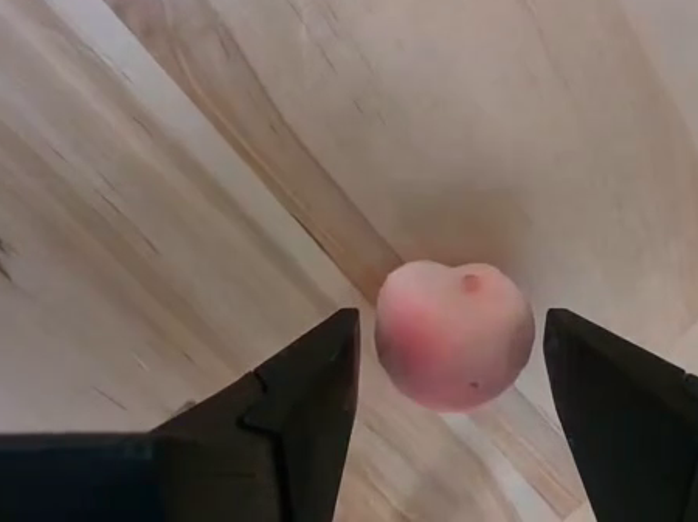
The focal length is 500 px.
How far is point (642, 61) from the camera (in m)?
0.120
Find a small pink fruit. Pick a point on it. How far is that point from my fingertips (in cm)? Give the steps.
Where the fingertips would meet: at (462, 335), depth ≈ 11.0 cm
Small pink fruit: at (455, 315), depth ≈ 9.8 cm
Ahead = object depth - fingertip depth = 9.8 - 11.0 = -1.2 cm
Right of the fingertips ≈ -0.2 cm
Down from the fingertips ≈ -0.6 cm
Straight-line distance = sqrt(ahead^2 + right^2 + down^2) = sqrt((-1.2)^2 + (-0.2)^2 + (-0.6)^2) = 1.4 cm
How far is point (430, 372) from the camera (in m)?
0.098
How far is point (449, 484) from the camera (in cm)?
13.3
